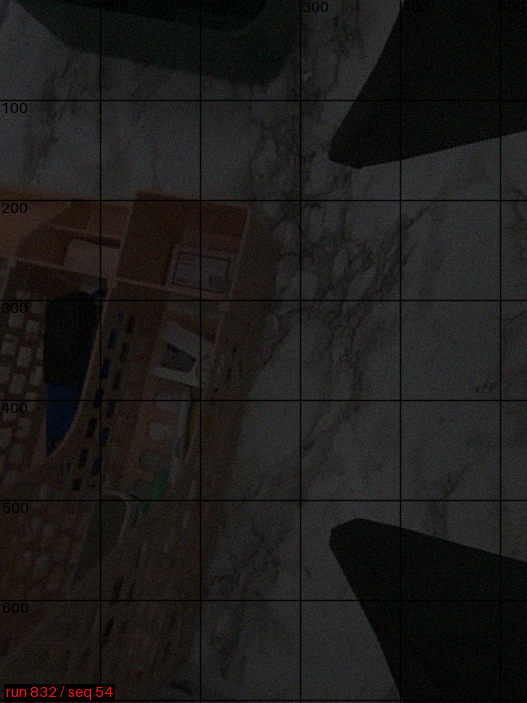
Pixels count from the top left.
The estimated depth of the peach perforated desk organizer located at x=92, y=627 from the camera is 29.3cm.
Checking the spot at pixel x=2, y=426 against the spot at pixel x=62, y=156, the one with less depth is the spot at pixel x=2, y=426.
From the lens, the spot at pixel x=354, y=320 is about 44.5cm away.
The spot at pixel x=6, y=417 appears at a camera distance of 45.5cm.
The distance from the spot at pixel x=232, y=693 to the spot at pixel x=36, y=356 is 28.7cm.
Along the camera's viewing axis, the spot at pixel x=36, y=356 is 46.1cm out.
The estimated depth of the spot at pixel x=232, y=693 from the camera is 44.6cm.
